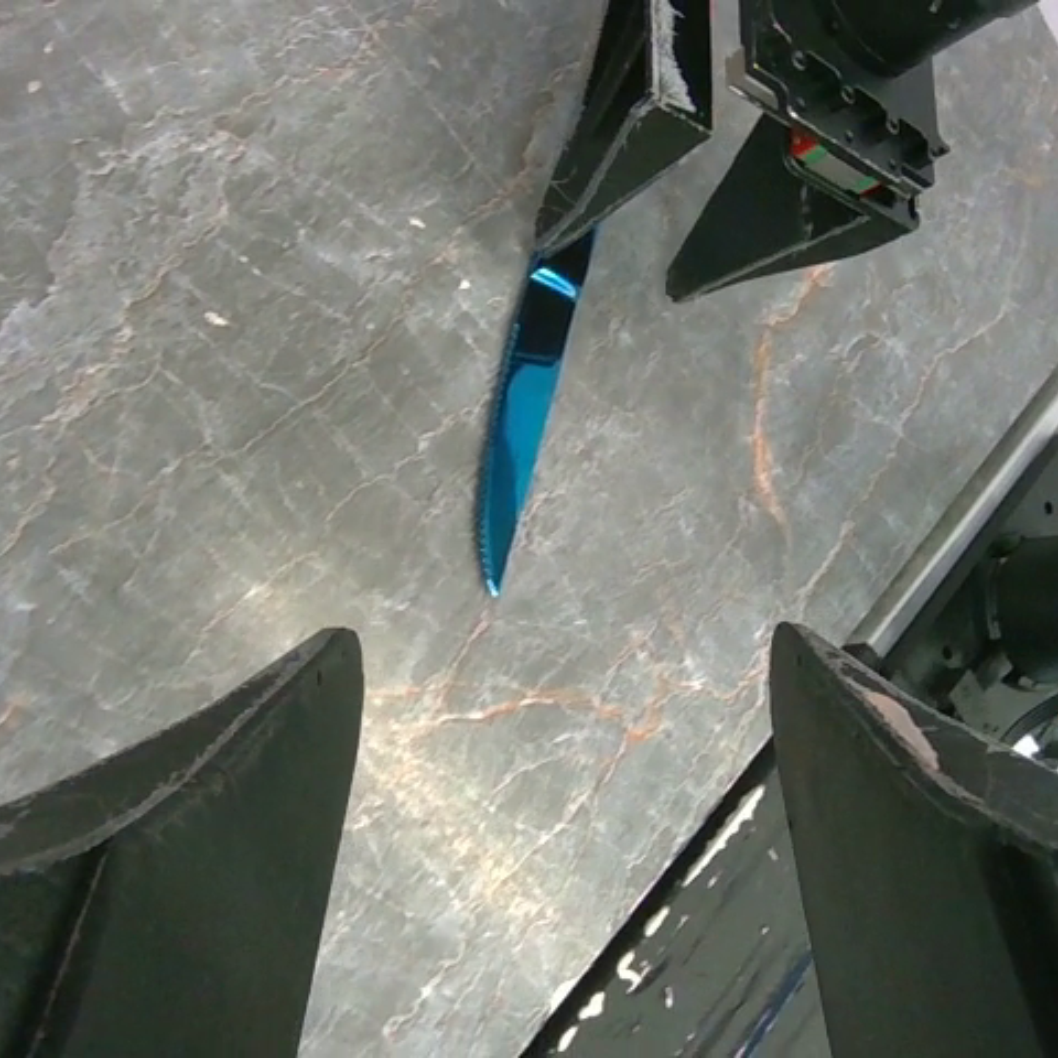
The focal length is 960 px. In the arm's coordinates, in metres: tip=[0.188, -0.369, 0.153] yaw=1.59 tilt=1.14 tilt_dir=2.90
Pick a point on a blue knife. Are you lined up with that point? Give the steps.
Blue knife: at (556, 270)
Where the gripper would land if lowered straight down: (319, 681)
Error right in the picture: about 0.073 m
Error up in the picture: about 0.139 m
Picture right, in the arm's axes = (cos(yaw), sin(yaw)) = (cos(1.59), sin(1.59)) = (-0.019, 1.000)
Picture up, in the arm's axes = (-sin(yaw), cos(yaw)) = (-1.000, -0.019)
Move = error right * picture right + error up * picture up = 0.073 * (-0.019, 1.000) + 0.139 * (-1.000, -0.019) = (-0.140, 0.070) m
Target = tip + move = (0.188, -0.369) + (-0.140, 0.070) = (0.048, -0.299) m
Length of the move = sqrt((-0.140)^2 + 0.070^2) = 0.157 m
Lined up (within 0.02 m)? 0.157 >= 0.02, so no
